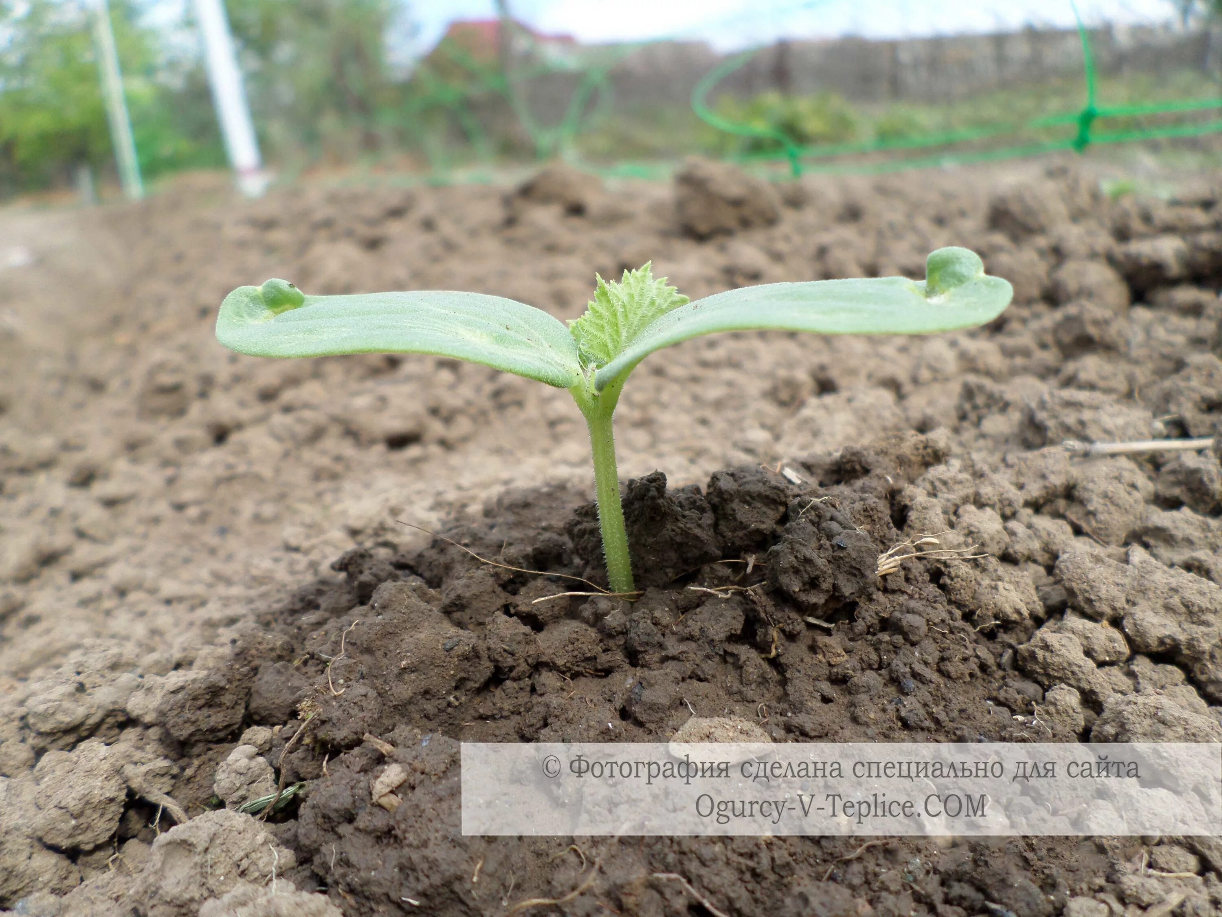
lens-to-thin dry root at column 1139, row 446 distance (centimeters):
15.6
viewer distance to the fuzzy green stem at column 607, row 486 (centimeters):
13.0
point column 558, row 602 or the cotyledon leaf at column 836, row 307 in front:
cotyledon leaf at column 836, row 307
